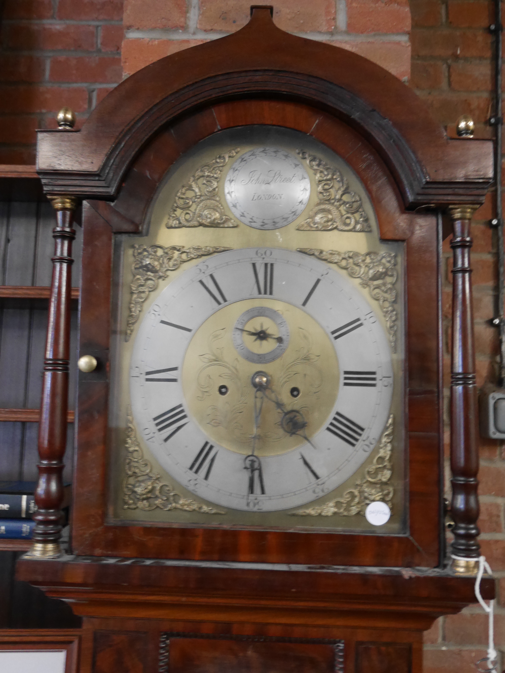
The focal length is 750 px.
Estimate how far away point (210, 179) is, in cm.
82.7
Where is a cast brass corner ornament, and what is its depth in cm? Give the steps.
Position in the image: (151, 483)
Edges: (126, 441), (201, 513)
Size in the image = sqrt((201 - 126)^2 + (513 - 441)^2) = 104 px
Real size ≈ 10.9 cm
Distance = focal length * real size / size in the image = 750 * 10.9 / 104 = 78.6 cm
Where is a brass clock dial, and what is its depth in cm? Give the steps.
Position in the image: (257, 344)
Edges: (257, 523), (261, 126)
Size in the image = sqrt((261 - 257)^2 + (523 - 126)^2) = 397 px
Real size ≈ 42.5 cm
Distance = focal length * real size / size in the image = 750 * 42.5 / 397 = 80.3 cm
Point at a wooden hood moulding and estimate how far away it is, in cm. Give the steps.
Position in the image: (272, 78)
Edges: (40, 132), (491, 142)
Size in the image = sqrt((491 - 40)^2 + (142 - 132)^2) = 451 px
Real size ≈ 47.8 cm
Distance = focal length * real size / size in the image = 750 * 47.8 / 451 = 79.5 cm
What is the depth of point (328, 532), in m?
0.78
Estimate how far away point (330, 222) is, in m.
0.82
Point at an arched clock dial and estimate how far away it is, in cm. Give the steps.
Position in the image: (261, 379)
Edges: (132, 401), (389, 357)
Size in the image = sqrt((389 - 132)^2 + (401 - 357)^2) = 261 px
Real size ≈ 27.7 cm
Distance = focal length * real size / size in the image = 750 * 27.7 / 261 = 79.6 cm
